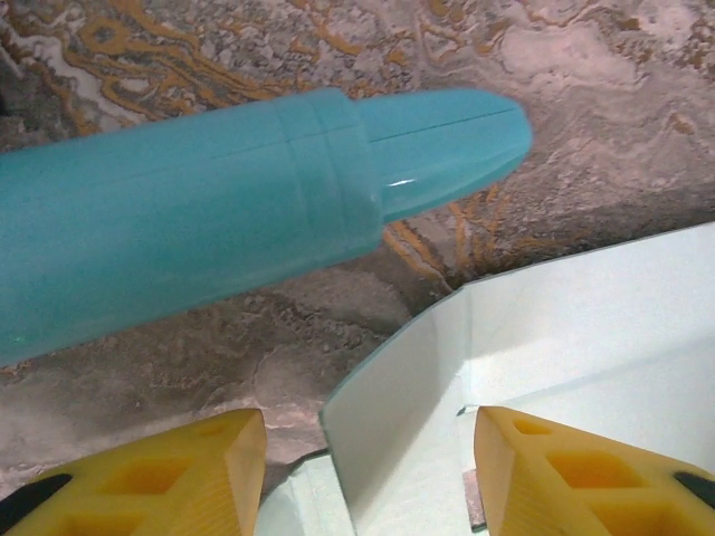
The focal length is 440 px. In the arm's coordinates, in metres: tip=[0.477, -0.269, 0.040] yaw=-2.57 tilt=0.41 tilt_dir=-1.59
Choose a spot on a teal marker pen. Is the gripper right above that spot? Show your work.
Teal marker pen: pixel (132, 226)
Going straight down, the gripper lands at: (362, 421)
Error right in the image ≈ -0.039 m
Error up in the image ≈ 0.044 m
Image right, in the arm's axes = (cos(yaw), sin(yaw)) = (cos(-2.57), sin(-2.57)) = (-0.841, -0.541)
Image up, in the arm's axes = (-sin(yaw), cos(yaw)) = (0.541, -0.841)
Move = error right · image right + error up · image up = -0.039 · (-0.841, -0.541) + 0.044 · (0.541, -0.841) = (0.057, -0.016) m
Goal = tip + move = (0.477, -0.269) + (0.057, -0.016) = (0.534, -0.285) m
Distance to move = √(0.057² + (-0.016)²) = 0.059 m
Lined up (within 0.02 m)? 0.059 ≥ 0.02, so no
